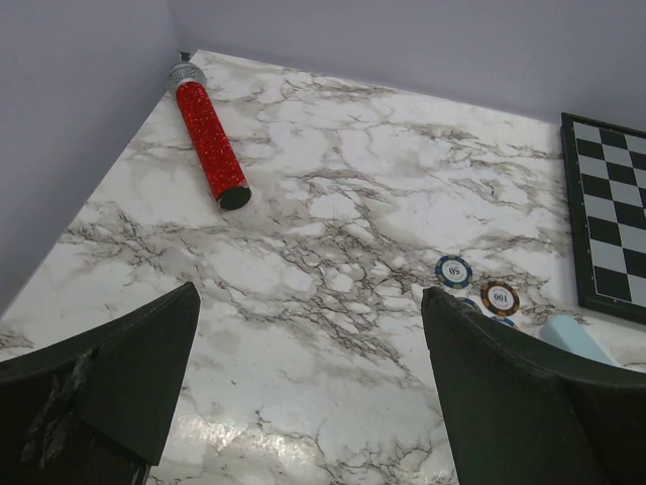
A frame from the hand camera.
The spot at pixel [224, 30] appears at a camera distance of 23.1 in.
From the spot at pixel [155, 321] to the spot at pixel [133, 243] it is 13.0 in.
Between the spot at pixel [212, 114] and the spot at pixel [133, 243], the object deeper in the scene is the spot at pixel [212, 114].
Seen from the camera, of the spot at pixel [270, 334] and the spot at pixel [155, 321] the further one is the spot at pixel [270, 334].
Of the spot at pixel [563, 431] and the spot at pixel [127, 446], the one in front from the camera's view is the spot at pixel [563, 431].
